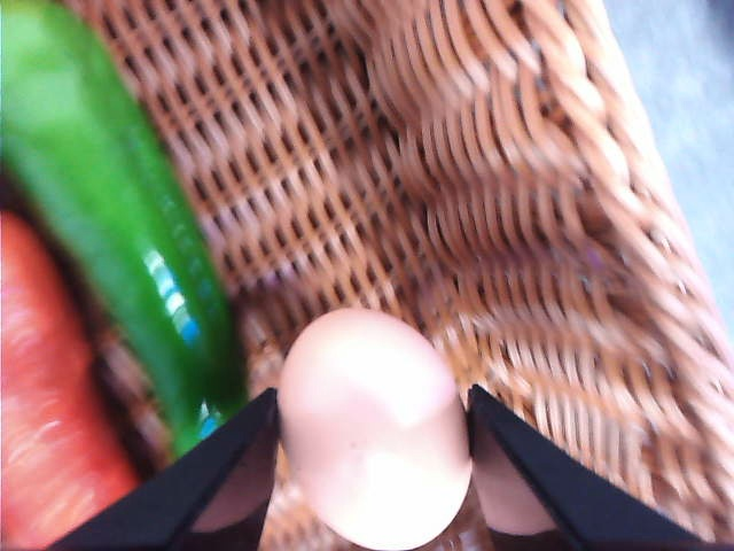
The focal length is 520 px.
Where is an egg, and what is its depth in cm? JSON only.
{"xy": [373, 421], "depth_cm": 9.8}
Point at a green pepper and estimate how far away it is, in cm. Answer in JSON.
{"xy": [83, 154], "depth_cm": 10.8}
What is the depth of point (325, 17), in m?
0.136
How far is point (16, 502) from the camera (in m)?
0.120
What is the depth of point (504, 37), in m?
0.099
